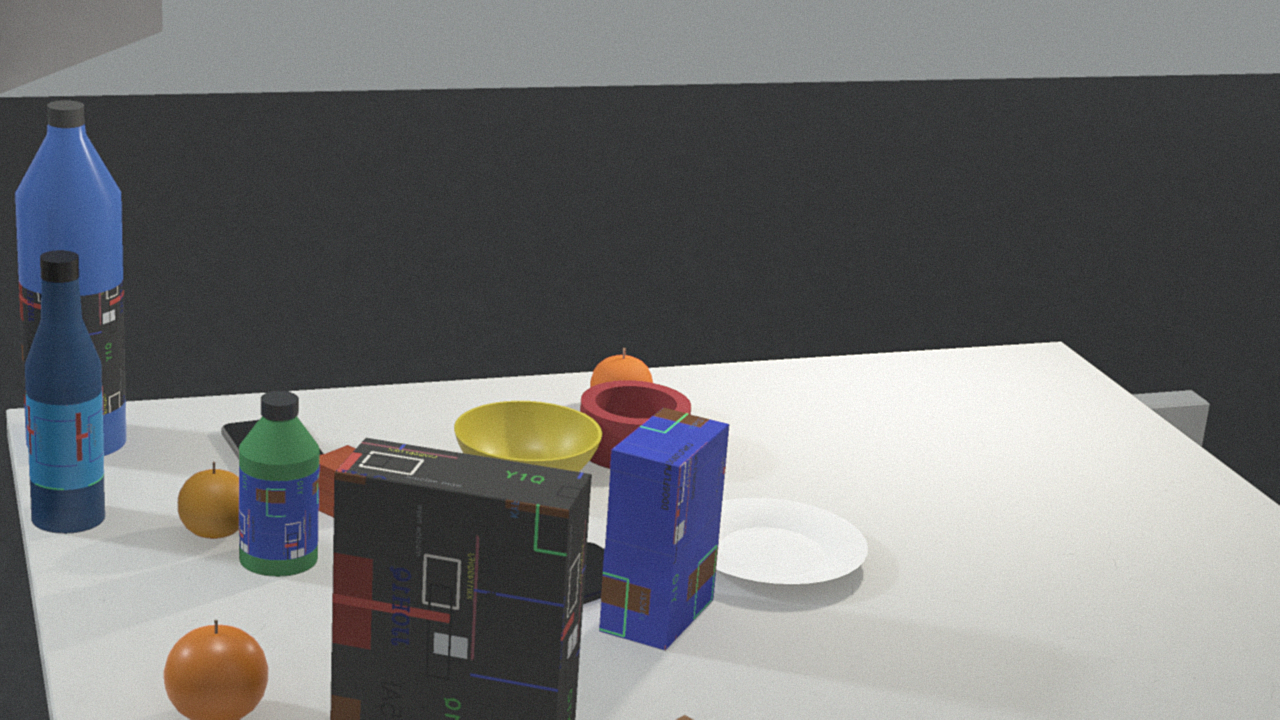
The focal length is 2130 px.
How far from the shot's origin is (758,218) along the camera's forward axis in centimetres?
543.2

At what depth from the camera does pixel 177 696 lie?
1.475 m

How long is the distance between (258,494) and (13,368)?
2.698 m

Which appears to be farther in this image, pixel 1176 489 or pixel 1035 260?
pixel 1035 260

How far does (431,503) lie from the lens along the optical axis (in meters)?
1.407

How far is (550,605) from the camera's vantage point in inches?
55.65

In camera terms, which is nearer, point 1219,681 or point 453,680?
point 453,680

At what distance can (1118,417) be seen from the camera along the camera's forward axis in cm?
214.1

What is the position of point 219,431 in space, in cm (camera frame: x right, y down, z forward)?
(-38.6, 6.6, 196.1)

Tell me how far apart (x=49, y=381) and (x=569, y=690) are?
0.525m

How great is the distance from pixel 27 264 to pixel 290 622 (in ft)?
1.382

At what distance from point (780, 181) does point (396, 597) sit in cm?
438.6

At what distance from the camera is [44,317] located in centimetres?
170.2

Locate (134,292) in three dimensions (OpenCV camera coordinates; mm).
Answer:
(-1100, -147, 4645)

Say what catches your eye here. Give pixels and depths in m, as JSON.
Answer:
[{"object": "plate", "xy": [786, 542], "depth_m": 1.821}, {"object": "bottle", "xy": [64, 407], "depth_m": 1.712}]

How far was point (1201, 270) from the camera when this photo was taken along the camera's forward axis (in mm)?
5291

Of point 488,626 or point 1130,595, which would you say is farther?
point 1130,595

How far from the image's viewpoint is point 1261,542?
1895 mm
